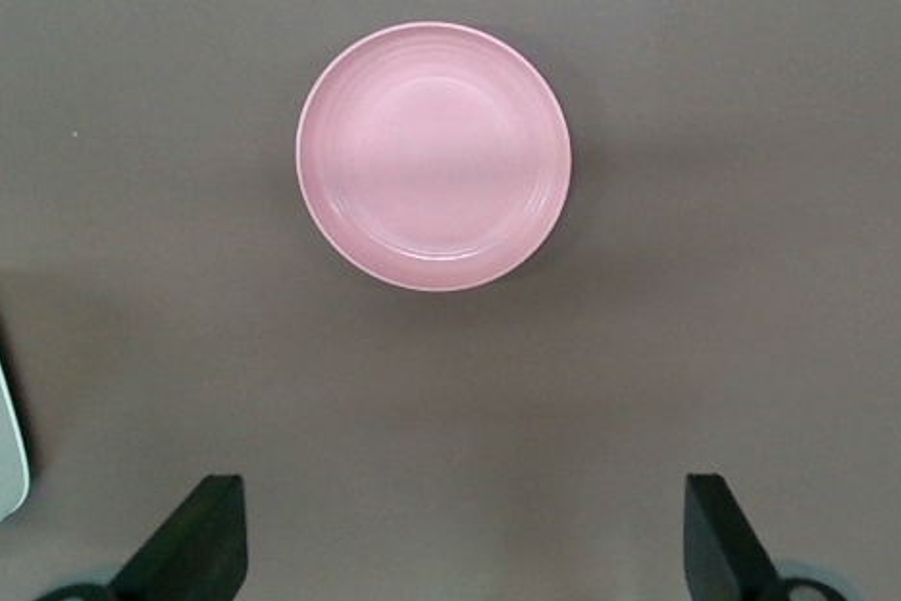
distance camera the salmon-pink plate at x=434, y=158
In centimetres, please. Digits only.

55.7

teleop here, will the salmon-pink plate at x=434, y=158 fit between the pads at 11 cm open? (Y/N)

N

